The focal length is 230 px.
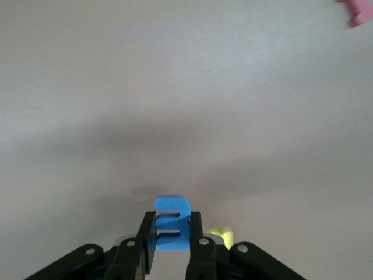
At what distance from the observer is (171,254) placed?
214mm

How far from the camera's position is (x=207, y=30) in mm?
180

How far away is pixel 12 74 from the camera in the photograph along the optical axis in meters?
0.183

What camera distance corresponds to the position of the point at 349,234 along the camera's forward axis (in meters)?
0.216

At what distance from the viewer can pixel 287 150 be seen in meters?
0.199

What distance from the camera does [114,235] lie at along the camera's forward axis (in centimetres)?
21.2

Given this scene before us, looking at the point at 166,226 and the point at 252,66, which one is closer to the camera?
the point at 166,226

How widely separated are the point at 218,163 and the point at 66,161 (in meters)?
0.134

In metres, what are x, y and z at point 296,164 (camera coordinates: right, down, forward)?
(0.097, 0.021, 0.202)

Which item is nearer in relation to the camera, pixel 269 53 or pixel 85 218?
pixel 269 53

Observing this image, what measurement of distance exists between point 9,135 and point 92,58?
0.325ft

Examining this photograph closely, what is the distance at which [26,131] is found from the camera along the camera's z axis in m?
0.192

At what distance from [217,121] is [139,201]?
100mm

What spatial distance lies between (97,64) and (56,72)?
3.4 centimetres

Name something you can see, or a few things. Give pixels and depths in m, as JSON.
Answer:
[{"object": "blue letter", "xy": [171, 227], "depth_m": 0.149}]

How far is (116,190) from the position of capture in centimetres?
20.3

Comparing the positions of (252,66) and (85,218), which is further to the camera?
(85,218)

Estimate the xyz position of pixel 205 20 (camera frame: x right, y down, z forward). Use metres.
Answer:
(0.014, -0.096, 0.178)
